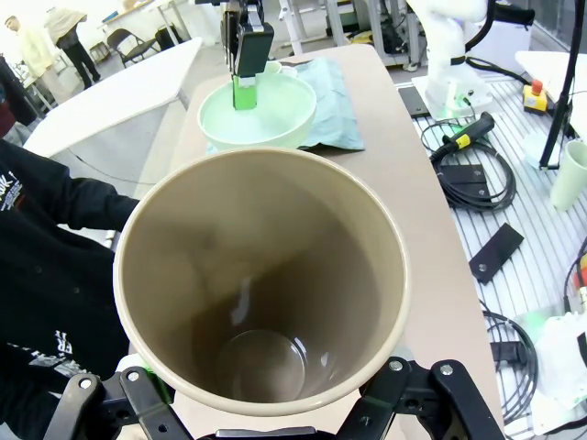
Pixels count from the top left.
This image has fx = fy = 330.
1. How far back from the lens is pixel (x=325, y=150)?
about 691 millimeters
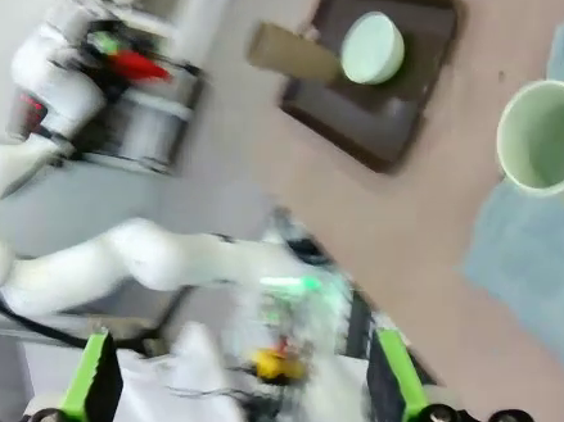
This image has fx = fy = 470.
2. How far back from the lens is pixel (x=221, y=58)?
about 3582 millimeters
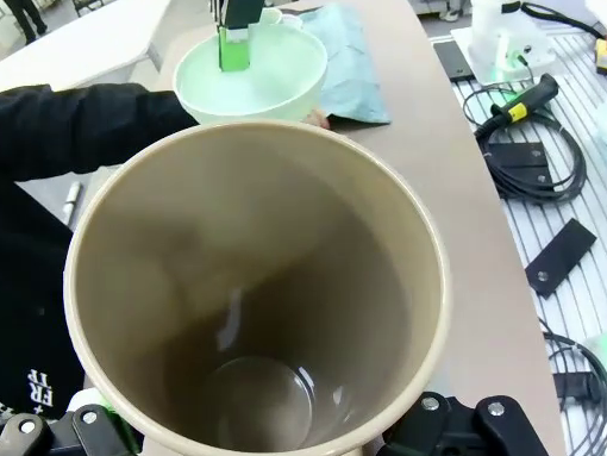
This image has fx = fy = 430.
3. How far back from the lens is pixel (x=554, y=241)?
about 624 millimeters
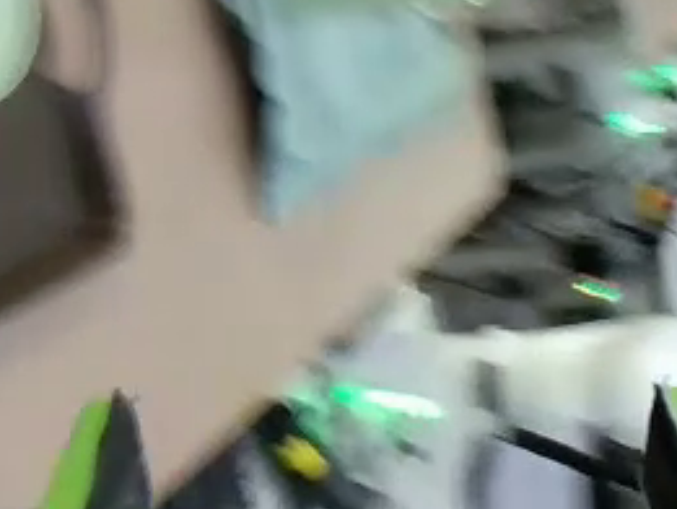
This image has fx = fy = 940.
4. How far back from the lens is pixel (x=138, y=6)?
about 621 millimeters
